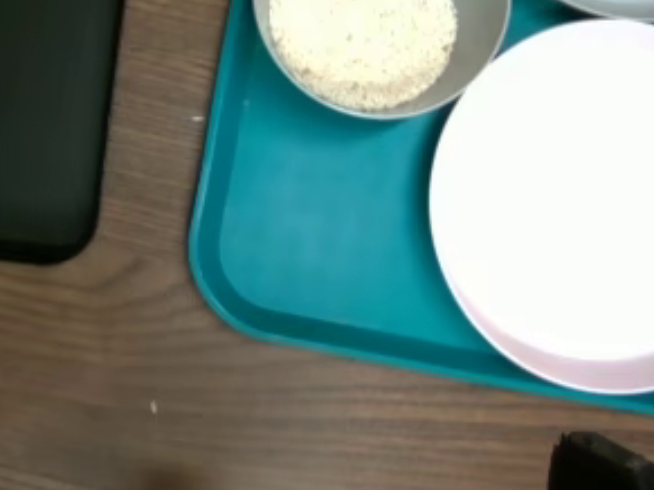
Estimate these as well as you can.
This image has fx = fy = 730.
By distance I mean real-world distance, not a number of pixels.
Prompt: How far are pixel <212, 443> and pixel <91, 25> from each other? Answer in a sentence.
Response: The distance is about 227 millimetres.

Prompt: Estimate, in the real 3D scene, the distance from pixel <536, 318> to pixel <342, 405>. Tell me briefly.
Response: Estimated: 109 millimetres.

Prompt: Along the viewing direction, how far away is pixel <91, 25>? Tell me briefly.
Response: Looks like 365 millimetres.

Prompt: What's the distance to pixel <140, 441> from the camera position? Answer in a sentence.
Response: Pixel <140, 441> sits about 372 millimetres away.

Prompt: How far from the camera would you say pixel <522, 434> is? Tell me briefly.
Response: Depth: 405 millimetres.

